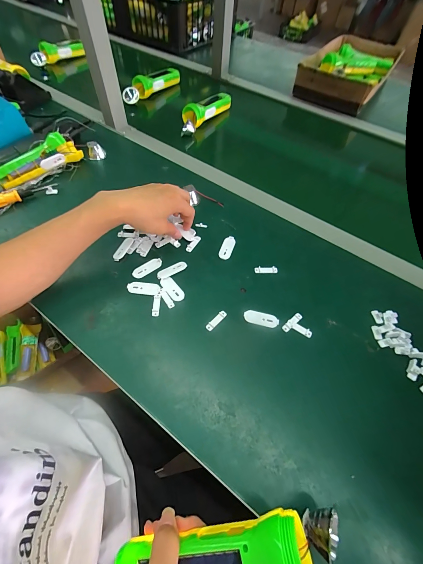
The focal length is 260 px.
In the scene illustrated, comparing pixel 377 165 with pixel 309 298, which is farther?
pixel 377 165

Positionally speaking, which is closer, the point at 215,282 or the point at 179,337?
the point at 179,337

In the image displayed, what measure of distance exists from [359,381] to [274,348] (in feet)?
0.388

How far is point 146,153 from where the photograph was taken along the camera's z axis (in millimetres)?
607

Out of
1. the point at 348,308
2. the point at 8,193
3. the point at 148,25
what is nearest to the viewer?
the point at 348,308

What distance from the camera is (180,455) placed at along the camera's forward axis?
0.515m

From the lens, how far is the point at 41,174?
0.521 metres

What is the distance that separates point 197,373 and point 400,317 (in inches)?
12.26

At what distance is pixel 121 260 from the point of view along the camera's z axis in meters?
0.425

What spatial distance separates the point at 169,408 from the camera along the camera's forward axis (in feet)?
1.016

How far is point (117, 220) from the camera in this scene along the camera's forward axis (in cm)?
35.1

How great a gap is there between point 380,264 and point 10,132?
0.759m

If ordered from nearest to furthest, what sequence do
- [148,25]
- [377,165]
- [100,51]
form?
1. [100,51]
2. [377,165]
3. [148,25]

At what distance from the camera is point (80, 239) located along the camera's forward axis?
339 mm

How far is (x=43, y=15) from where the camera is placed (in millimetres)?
1271

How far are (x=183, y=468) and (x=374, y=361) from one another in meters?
0.407

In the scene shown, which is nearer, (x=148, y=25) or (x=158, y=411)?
(x=158, y=411)

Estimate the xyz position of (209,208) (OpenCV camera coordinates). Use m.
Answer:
(-0.004, -0.143, 0.503)

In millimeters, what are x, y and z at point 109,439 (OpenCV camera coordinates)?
(-154, 239, 390)

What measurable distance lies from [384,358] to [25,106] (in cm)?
99.9

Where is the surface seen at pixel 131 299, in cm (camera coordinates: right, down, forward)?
(-12.1, 2.6, 38.9)

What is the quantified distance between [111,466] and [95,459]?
54mm

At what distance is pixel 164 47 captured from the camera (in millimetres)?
1049
